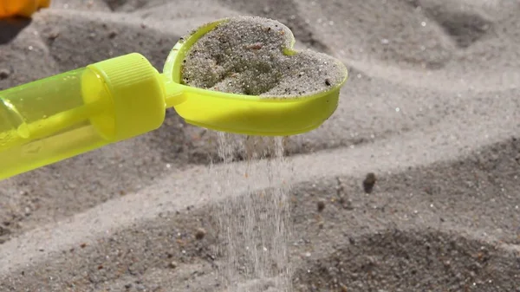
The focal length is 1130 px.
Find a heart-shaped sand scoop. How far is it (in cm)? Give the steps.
Pixel: (251, 79)
Edges: (165, 67), (338, 91)
Size in pixels = √((338 - 165)² + (91 - 67)²) = 175 px
True size ≈ 7.5 cm
Depth = focal length · true size / size in pixels = 1130 · 7.5 / 175 = 48.4 cm
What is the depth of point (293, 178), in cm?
61.4
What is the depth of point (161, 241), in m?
0.59
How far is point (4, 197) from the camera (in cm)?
62.2
